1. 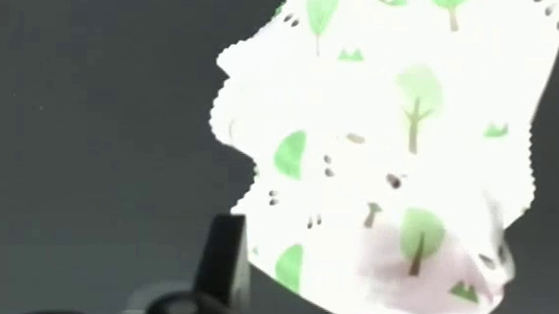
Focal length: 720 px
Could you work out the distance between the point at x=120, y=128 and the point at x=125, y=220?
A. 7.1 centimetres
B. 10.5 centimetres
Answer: A.
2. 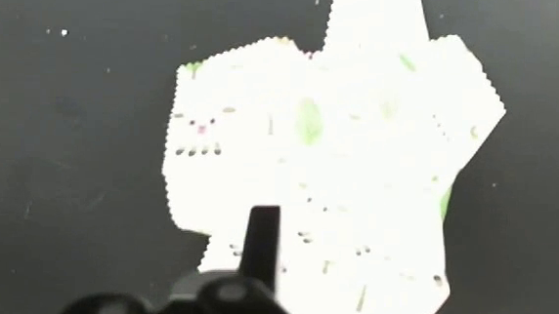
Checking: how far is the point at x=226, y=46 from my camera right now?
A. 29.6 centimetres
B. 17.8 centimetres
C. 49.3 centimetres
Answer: A.
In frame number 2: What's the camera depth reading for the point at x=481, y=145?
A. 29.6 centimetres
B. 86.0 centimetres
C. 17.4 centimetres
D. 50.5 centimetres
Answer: A.
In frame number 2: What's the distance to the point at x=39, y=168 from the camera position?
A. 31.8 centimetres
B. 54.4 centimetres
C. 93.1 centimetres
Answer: A.
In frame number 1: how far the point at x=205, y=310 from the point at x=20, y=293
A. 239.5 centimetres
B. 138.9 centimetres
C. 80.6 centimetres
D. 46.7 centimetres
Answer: D.
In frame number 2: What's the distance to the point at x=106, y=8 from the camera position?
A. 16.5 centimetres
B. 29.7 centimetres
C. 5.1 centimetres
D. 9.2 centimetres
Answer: B.
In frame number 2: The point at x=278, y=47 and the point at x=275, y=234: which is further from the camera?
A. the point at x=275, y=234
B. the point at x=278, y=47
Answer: B.
